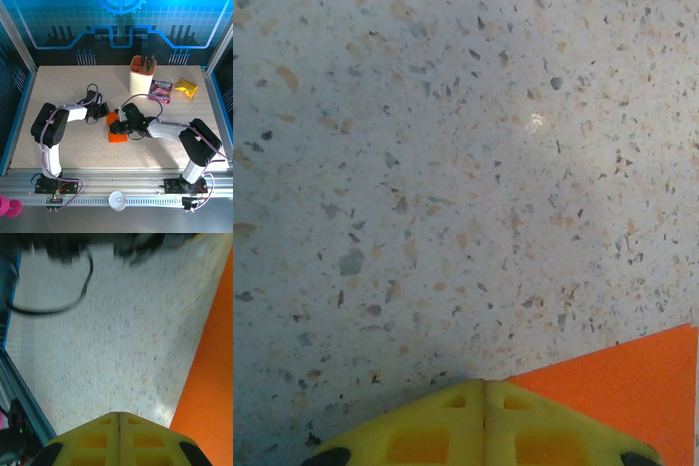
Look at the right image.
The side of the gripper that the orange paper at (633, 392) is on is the right.
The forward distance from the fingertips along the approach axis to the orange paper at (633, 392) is 24 mm.
